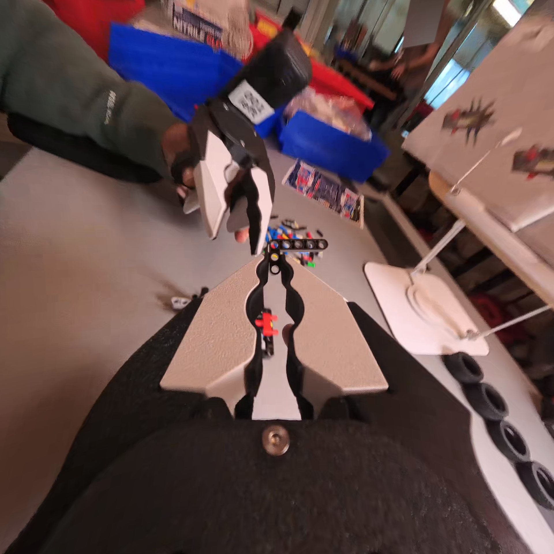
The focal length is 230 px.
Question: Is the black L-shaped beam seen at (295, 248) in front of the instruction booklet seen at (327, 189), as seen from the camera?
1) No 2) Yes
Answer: 2)

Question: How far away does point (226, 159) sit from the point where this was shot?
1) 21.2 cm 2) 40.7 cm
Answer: 1)

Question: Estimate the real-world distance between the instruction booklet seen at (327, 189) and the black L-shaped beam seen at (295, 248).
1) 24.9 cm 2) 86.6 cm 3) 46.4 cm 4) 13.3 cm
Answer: 3)

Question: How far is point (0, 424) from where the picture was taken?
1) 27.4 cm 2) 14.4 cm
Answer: 2)

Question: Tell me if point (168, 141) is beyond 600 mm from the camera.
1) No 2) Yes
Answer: 1)

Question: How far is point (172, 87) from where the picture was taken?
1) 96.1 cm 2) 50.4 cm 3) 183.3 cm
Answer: 2)

